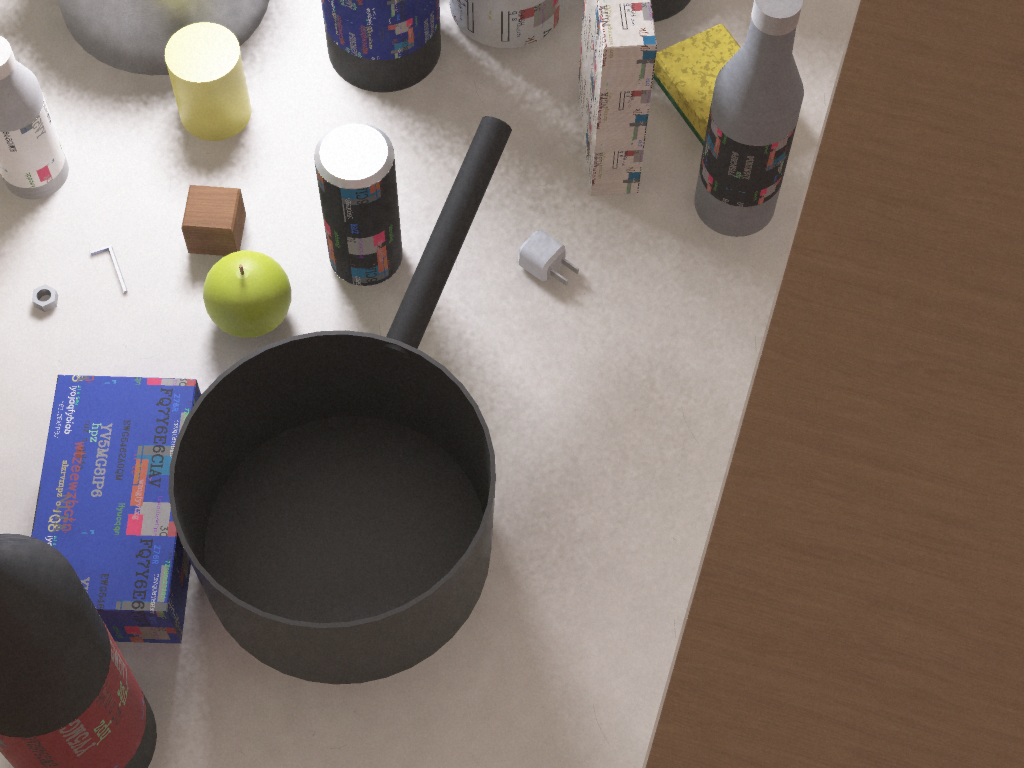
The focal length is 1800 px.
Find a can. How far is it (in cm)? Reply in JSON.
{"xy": [359, 203], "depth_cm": 119.5}
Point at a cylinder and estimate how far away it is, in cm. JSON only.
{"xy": [208, 81], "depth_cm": 128.9}
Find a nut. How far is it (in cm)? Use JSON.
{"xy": [43, 292], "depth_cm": 128.6}
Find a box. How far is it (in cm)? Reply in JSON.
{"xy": [616, 91], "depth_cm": 122.0}
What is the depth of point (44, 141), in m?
1.281
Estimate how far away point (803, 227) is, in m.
2.429
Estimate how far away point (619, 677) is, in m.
1.163
